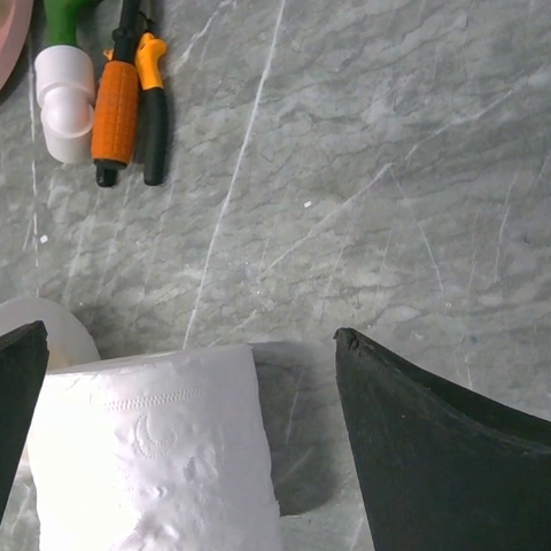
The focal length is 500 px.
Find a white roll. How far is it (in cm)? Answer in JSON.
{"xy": [152, 462], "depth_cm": 19.9}
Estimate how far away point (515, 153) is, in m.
0.227
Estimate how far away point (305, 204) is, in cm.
27.5
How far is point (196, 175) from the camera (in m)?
0.309
